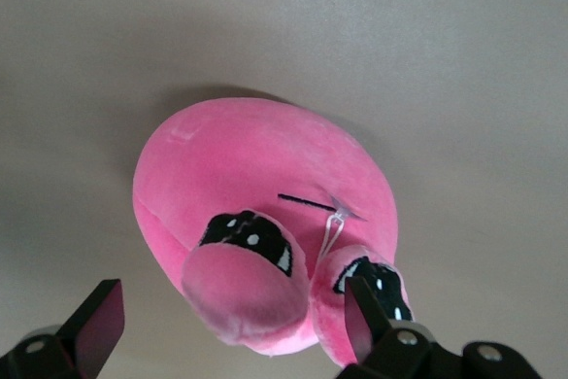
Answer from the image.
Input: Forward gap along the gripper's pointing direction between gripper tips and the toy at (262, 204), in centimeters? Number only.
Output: 1.7
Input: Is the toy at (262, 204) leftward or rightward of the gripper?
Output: right
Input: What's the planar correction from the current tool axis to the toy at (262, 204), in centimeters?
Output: 1.2 to the right; 3.1 up
